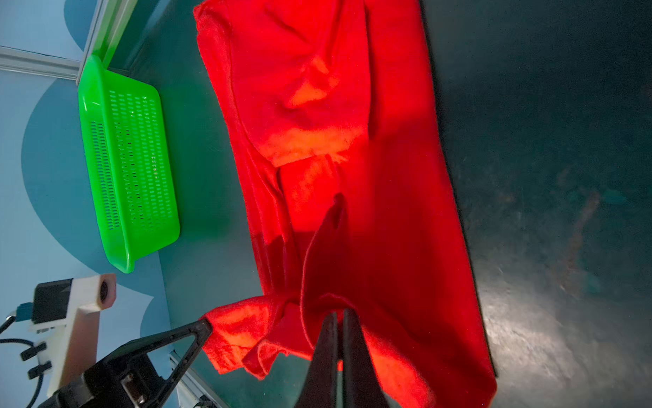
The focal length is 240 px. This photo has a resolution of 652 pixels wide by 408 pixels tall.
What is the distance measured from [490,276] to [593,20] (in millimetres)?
140

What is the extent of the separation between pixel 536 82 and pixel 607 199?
0.068 m

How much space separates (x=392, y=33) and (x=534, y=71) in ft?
0.294

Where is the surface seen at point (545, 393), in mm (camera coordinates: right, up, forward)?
(138, -111, 149)

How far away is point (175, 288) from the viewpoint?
0.587 meters

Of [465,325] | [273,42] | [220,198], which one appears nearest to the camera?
[465,325]

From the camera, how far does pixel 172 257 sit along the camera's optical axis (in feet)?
1.866

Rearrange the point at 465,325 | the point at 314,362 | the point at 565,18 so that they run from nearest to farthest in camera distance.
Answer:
1. the point at 314,362
2. the point at 565,18
3. the point at 465,325

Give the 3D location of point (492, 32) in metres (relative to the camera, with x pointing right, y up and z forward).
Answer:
(0.100, 0.096, 0.137)

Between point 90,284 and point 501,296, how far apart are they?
343 mm

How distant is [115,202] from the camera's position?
579 mm

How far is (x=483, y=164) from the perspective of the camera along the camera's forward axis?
15.0 cm

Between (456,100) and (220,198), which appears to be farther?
(220,198)

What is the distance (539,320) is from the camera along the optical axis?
14.5 centimetres

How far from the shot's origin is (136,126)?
438 mm

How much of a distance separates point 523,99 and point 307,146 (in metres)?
0.149

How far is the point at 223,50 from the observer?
270 millimetres

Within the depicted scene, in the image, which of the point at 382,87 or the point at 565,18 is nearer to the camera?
the point at 565,18

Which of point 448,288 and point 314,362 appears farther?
point 448,288

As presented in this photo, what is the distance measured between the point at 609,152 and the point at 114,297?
403 millimetres

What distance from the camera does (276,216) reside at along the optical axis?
0.879 ft

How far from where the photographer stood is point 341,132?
0.184m

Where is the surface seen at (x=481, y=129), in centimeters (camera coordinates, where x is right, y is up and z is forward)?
(10.0, 4.5, 14.8)
